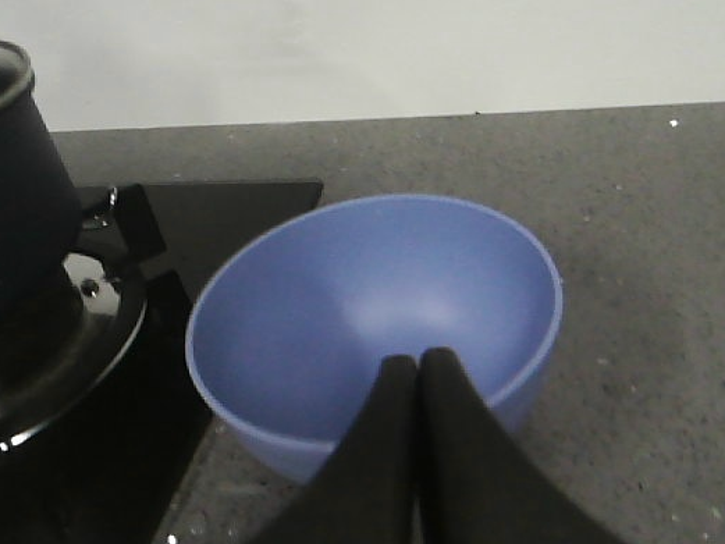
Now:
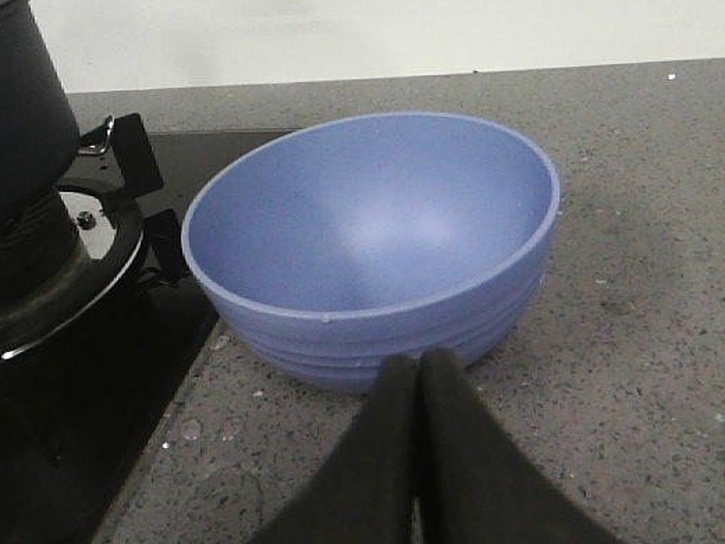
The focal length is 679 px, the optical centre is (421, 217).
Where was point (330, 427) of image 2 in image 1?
hidden
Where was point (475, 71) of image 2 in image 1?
[477, 113]
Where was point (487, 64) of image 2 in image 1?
[489, 106]
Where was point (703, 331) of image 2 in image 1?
[704, 420]
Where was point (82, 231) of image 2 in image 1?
[86, 299]
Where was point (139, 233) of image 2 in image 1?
[143, 303]
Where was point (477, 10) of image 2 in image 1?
[478, 53]
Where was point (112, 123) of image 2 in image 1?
[114, 195]
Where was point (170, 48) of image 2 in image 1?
[171, 89]
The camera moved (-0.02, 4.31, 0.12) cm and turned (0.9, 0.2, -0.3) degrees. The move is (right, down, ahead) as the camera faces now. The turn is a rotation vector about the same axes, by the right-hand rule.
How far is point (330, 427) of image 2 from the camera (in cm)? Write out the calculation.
In image 1: hidden, so can't triangulate
Depth ≈ 26.7 cm
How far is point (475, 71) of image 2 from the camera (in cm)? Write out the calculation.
In image 1: (477, 113)
Lens distortion: small
With the camera's turn undone = (477, 113) rotated by (-0.9, -0.2, 0.3) degrees = (475, 124)
Parallax in y = 124 - 71 = 53 px
Pixels from centre = 124 - 217 = -93 px
Depth = (focal length * move down - pixels from centre * move ahead) / parallax = (679 * 4.31 - (-93) * 0.12) / 53 = (2926.49 - (-11.16)) / 53 = 2937.65 / 53 = 55.4 cm
